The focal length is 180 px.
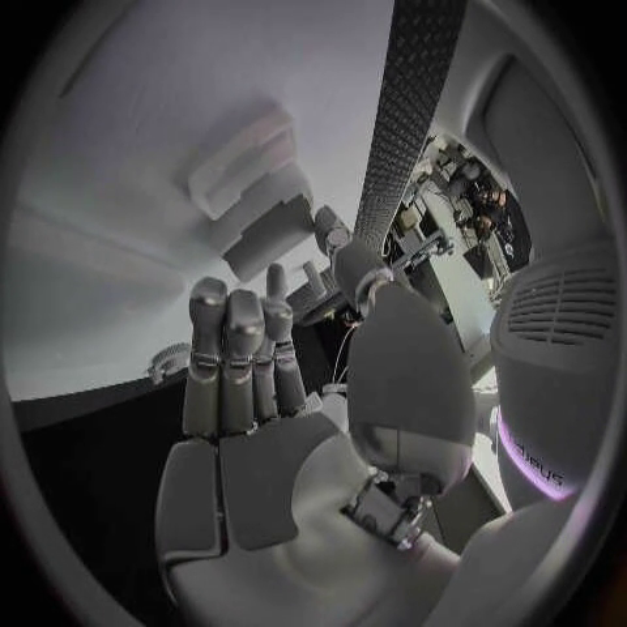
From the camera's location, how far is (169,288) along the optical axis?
11.4 centimetres

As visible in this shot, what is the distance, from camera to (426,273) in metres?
1.12

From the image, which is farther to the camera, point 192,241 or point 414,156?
point 414,156

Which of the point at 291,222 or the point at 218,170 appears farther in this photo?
the point at 291,222

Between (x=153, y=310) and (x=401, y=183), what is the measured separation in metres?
0.31

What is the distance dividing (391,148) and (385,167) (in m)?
0.03

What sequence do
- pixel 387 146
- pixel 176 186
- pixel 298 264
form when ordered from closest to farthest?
pixel 176 186, pixel 387 146, pixel 298 264

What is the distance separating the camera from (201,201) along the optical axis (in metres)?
0.07

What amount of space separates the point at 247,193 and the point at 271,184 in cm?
1.5

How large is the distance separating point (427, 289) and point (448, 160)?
5.924ft

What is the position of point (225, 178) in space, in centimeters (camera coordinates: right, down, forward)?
(-4.2, -5.4, 7.3)

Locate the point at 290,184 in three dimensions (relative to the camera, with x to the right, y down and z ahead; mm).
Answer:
(-12, -65, 101)

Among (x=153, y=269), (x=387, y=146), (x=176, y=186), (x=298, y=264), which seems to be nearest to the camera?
(x=176, y=186)

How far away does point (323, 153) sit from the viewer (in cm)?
9.8

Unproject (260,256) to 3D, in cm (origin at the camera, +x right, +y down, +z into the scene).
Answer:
(-3.1, -3.0, 11.0)

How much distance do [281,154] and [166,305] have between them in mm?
136

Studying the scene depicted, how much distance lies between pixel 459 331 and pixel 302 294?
3664mm

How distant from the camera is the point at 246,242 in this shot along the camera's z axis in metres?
0.10

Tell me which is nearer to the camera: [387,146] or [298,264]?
[387,146]

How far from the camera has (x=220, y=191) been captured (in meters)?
0.07

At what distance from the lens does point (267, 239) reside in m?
0.11

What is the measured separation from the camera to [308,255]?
22.4 centimetres

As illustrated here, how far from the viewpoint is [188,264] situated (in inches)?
4.35
